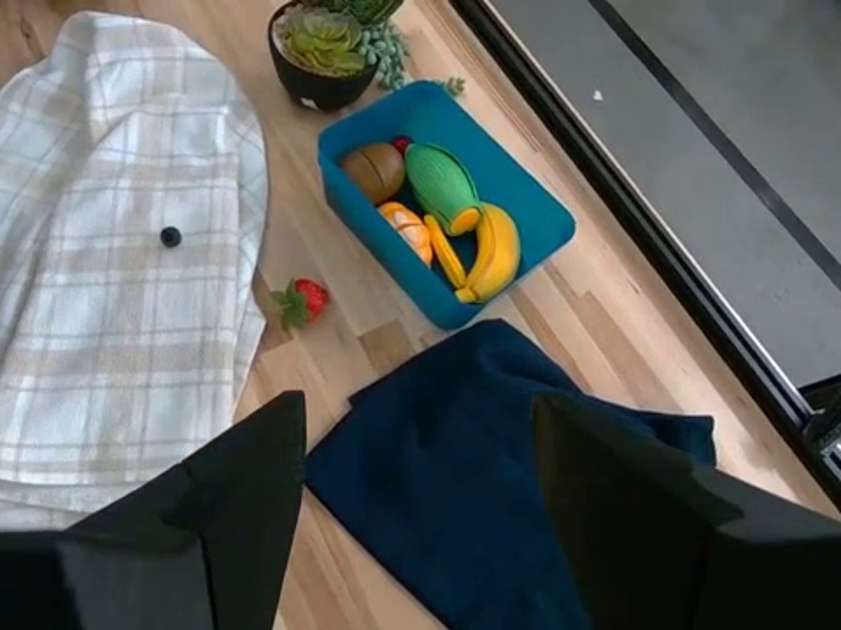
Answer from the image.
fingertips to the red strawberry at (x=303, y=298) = 0.32 meters
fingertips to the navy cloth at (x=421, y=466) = 0.31 meters
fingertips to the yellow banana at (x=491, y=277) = 0.35 meters
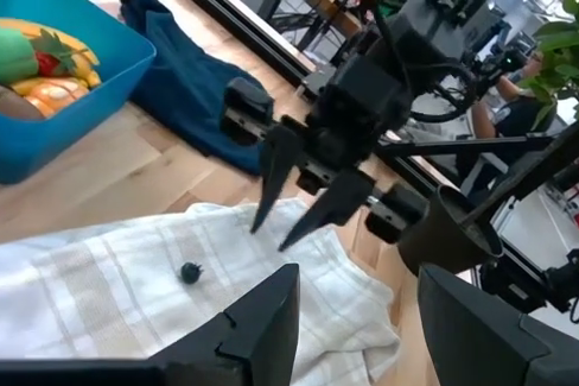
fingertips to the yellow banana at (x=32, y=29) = 0.39 meters
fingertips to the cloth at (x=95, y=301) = 0.19 meters
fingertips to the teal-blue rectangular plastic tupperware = 0.25 meters
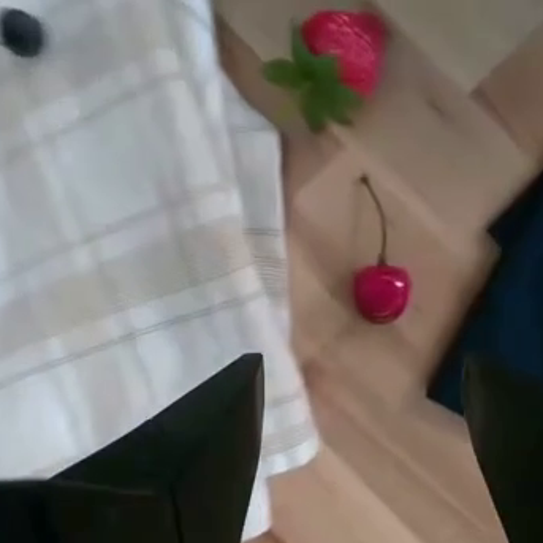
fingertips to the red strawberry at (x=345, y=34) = 0.11 meters
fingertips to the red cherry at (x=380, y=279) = 0.08 meters
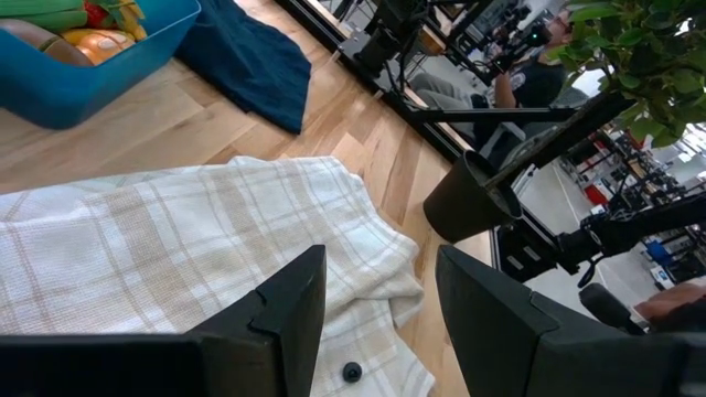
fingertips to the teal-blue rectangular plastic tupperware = 0.25 meters
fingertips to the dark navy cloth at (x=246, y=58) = 0.41 meters
